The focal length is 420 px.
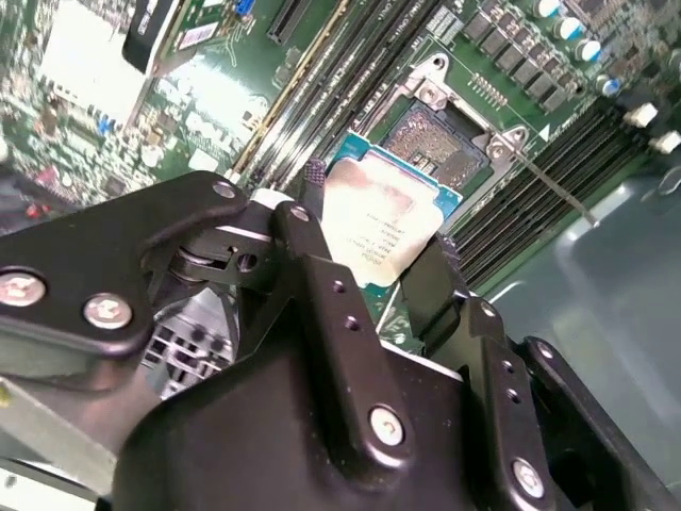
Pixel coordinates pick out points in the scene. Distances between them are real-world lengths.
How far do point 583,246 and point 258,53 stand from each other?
0.648 ft

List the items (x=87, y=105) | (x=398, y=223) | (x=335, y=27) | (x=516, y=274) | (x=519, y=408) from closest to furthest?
1. (x=519, y=408)
2. (x=398, y=223)
3. (x=335, y=27)
4. (x=87, y=105)
5. (x=516, y=274)

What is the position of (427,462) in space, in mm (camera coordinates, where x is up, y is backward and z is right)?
(-34, -68, 14)

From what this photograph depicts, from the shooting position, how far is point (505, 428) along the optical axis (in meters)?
0.075

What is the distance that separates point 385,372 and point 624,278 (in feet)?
0.586

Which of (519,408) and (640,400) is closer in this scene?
(519,408)

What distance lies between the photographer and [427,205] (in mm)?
141

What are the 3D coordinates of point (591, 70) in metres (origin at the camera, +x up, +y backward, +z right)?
(0.085, -0.195, 0.118)

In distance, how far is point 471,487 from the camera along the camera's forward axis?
0.224 ft

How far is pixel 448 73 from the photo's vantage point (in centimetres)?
20.0

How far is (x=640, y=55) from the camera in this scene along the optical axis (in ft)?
0.627

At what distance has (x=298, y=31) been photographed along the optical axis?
194 mm

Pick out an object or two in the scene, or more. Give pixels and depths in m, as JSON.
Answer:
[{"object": "motherboard", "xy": [214, 96], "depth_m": 0.213}, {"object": "cpu", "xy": [378, 228], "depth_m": 0.144}, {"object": "socket", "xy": [431, 139], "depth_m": 0.214}]

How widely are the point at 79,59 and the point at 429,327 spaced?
0.664ft

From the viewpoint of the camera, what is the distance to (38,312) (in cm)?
5.6

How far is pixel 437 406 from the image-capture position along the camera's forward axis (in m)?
0.081

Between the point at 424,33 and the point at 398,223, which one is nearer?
the point at 398,223
